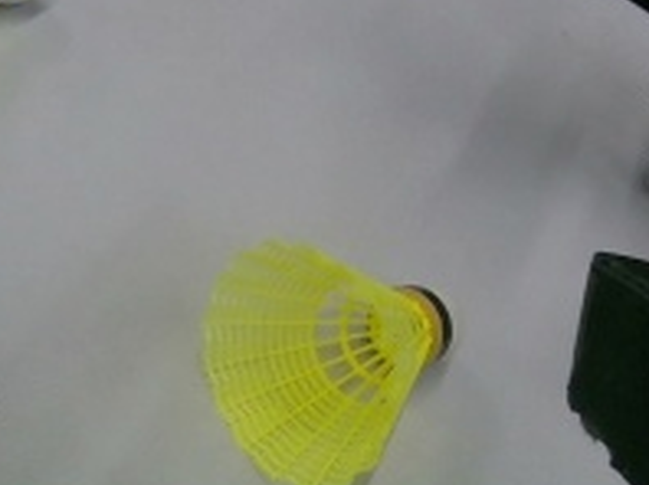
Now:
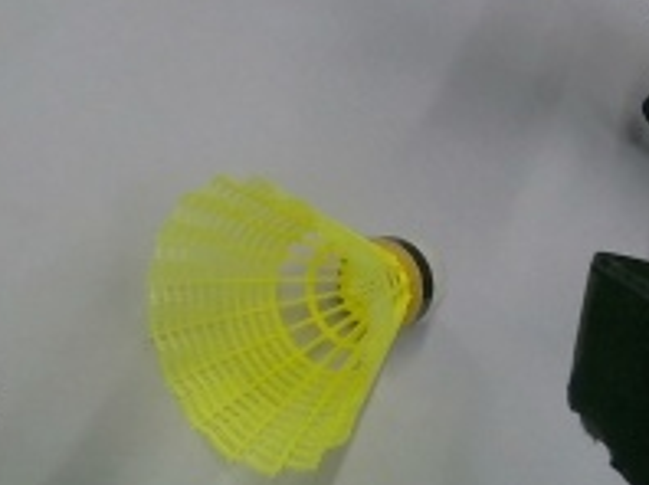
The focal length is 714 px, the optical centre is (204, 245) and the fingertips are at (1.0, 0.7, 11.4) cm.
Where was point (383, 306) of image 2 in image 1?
[408, 350]
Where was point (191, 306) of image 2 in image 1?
[240, 344]
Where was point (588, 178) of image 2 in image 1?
[600, 226]
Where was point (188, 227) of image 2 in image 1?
[240, 278]
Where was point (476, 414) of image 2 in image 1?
[488, 443]
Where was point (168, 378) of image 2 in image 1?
[220, 406]
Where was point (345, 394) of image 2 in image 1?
[373, 425]
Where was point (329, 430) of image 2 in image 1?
[359, 457]
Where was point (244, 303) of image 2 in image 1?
[285, 342]
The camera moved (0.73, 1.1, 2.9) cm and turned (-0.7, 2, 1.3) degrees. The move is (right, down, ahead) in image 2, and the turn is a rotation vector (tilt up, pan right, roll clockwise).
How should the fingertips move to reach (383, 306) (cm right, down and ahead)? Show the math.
Same point in image 1: (408, 350)
Lens distortion: small
With the camera's turn undone = (408, 350) rotated by (0.7, -2, -1.3) degrees = (383, 336)
Shift in y = 336 - 306 = 30 px
Pixels from centre = 336 - 245 = 91 px
Depth = (focal length * move down - pixels from centre * move ahead) / shift = (714 * 1.1 - 91 * 2.9) / 30 = (785.4 - 263.9) / 30 = 521.5 / 30 = 17.4 cm
Right of the camera = (x - centre x) * depth / focal length = (383 - 204) * 17.4 / 714 = 4.4 cm
Down from the camera = (y - centre y) * depth / focal length = (306 - 245) * 17.4 / 714 = 1.5 cm
Offset = (right, down, depth) - fingertips = (4.4, 1.5, 17.4) - (1.0, 0.7, 11.4) = (3.4, 0.8, 6.0) cm
Would closing now pinch that exact spot? no
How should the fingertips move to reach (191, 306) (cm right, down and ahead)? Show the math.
Same point in image 1: (240, 344)
Lens distortion: small
With the camera's turn undone = (240, 344) rotated by (0.7, -2, -1.3) degrees = (217, 334)
Shift in y = 334 - 306 = 28 px
Pixels from centre = 334 - 245 = 89 px
Depth = (focal length * move down - pixels from centre * move ahead) / shift = (714 * 1.1 - 89 * 2.9) / 28 = (785.4 - 258.1) / 28 = 527.3 / 28 = 18.8 cm
Right of the camera = (x - centre x) * depth / focal length = (191 - 204) * 18.8 / 714 = -0.3 cm
Down from the camera = (y - centre y) * depth / focal length = (306 - 245) * 18.8 / 714 = 1.6 cm
Offset = (right, down, depth) - fingertips = (-0.3, 1.6, 18.8) - (1.0, 0.7, 11.4) = (-1.3, 0.9, 7.4) cm
Would closing now pinch that exact spot? no
